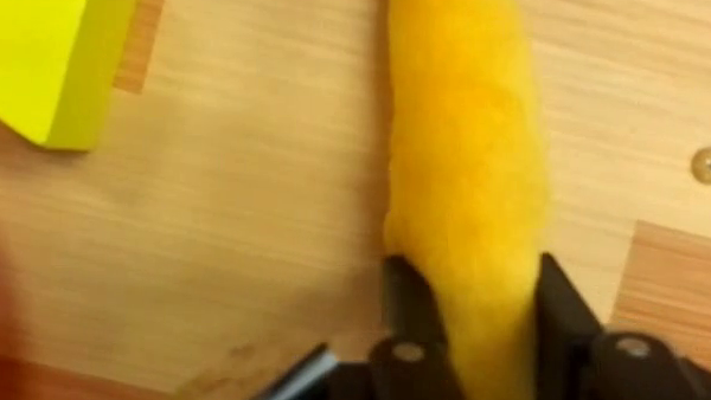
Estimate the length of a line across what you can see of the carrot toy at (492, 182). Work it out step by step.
Actual size ≈ 3.0 cm
Edge pixels: (388, 182), (549, 183)
Size in pixels = √((549 − 388)² + (183 − 182)²) = 161 px
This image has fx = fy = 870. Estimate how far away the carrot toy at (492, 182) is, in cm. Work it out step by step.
Depth = focal length × actual size / size in pixels = 870 × 3.0 / 161 = 16.2 cm
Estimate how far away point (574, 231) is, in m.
0.184
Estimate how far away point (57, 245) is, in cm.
18.1
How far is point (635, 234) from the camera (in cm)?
18.5
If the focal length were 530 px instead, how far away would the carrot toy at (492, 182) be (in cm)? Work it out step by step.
Depth = focal length × actual size / size in pixels = 530 × 3.0 / 161 = 9.9 cm
